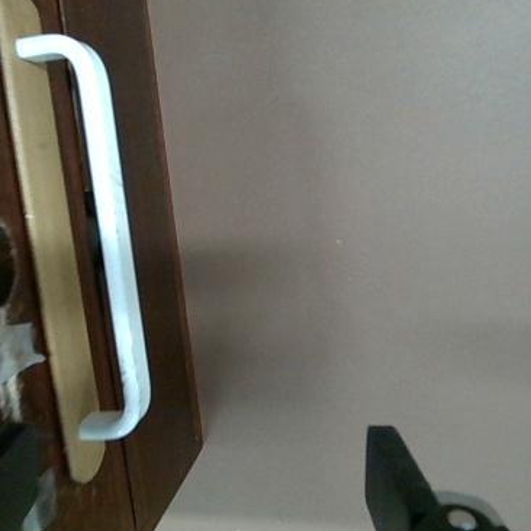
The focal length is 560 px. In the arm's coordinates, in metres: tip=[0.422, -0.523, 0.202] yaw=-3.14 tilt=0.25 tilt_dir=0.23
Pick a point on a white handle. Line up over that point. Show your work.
White handle: pixel (44, 48)
Spot straight below the gripper: (300, 292)
Offset right in the picture ≈ -0.078 m
Offset up in the picture ≈ 0.130 m
Picture right, in the arm's axes = (cos(yaw), sin(yaw)) = (cos(-3.14), sin(-3.14)) = (-1.000, -0.002)
Picture up, in the arm's axes = (-sin(yaw), cos(yaw)) = (0.002, -1.000)
Move = offset right × picture right + offset up × picture up = -0.078 × (-1.000, -0.002) + 0.130 × (0.002, -1.000) = (0.078, -0.130) m
Goal = tip + move = (0.422, -0.523) + (0.078, -0.130) = (0.500, -0.653) m
Distance to move = √(0.078² + (-0.130)²) = 0.152 m
Lined up to begin with (within 0.02 m)? 0.152 ≥ 0.02, so no
